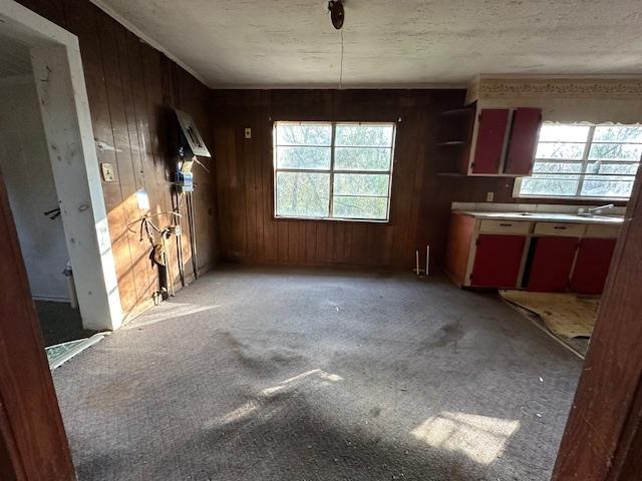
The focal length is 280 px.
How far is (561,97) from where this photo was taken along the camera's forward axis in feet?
10.1

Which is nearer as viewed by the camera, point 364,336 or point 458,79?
point 364,336

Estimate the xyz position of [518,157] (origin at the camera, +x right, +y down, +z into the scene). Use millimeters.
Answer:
(2250, -945, 3143)

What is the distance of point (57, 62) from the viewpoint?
176 centimetres

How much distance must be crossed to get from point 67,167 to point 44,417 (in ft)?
6.82

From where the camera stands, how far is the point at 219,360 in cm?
195

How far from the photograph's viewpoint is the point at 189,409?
154cm

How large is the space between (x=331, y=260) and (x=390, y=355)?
2.07 metres

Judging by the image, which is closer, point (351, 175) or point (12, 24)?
point (12, 24)

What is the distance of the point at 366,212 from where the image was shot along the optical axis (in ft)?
12.8

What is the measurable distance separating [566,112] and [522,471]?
365cm

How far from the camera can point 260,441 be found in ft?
4.48

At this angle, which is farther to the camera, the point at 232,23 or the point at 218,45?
the point at 218,45

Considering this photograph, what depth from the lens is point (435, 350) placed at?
2127mm

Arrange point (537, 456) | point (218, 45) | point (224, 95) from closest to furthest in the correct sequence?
1. point (537, 456)
2. point (218, 45)
3. point (224, 95)

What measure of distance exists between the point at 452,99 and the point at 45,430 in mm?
4225

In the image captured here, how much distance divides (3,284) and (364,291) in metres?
3.02

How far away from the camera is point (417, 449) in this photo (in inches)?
53.1

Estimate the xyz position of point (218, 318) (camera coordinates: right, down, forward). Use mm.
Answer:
(-940, 711, 2518)

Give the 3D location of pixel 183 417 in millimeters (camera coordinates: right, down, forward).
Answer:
(-745, 956, 1486)

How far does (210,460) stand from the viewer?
1.27m

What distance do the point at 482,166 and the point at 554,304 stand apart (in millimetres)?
1660

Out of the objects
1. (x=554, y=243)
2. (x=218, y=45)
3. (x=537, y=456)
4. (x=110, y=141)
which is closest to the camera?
(x=537, y=456)
